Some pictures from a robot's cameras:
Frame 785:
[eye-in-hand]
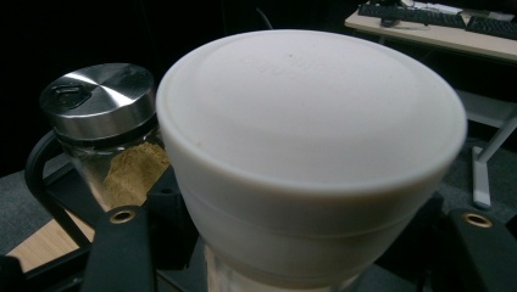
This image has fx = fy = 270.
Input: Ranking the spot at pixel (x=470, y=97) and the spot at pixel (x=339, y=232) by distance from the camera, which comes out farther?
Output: The spot at pixel (x=470, y=97)
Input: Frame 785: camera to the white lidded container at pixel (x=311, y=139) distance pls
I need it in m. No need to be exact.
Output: About 0.05 m
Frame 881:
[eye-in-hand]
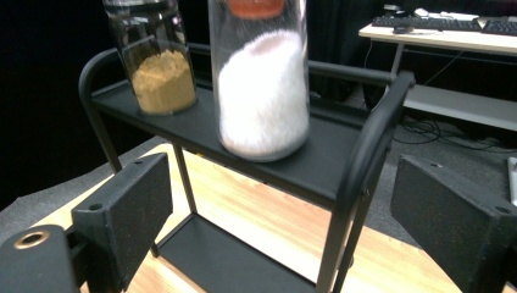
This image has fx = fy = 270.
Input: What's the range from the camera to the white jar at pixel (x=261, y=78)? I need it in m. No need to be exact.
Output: About 0.17 m
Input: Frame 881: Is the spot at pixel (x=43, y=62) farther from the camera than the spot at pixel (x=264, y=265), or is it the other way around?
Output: The spot at pixel (x=43, y=62)
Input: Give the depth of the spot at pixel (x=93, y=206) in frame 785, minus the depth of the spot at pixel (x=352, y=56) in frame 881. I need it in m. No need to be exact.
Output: -1.62 m
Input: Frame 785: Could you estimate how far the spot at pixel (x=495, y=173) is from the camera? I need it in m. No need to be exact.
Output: About 1.52 m
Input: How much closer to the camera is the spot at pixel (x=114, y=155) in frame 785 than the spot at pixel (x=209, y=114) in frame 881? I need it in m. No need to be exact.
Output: 0.09 m
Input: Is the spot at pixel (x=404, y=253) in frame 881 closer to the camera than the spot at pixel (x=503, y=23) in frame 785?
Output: Yes
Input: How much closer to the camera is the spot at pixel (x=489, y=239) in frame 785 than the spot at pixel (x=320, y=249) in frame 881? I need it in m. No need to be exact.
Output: 0.38 m
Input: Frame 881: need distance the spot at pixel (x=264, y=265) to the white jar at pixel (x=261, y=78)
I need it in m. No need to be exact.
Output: About 0.33 m
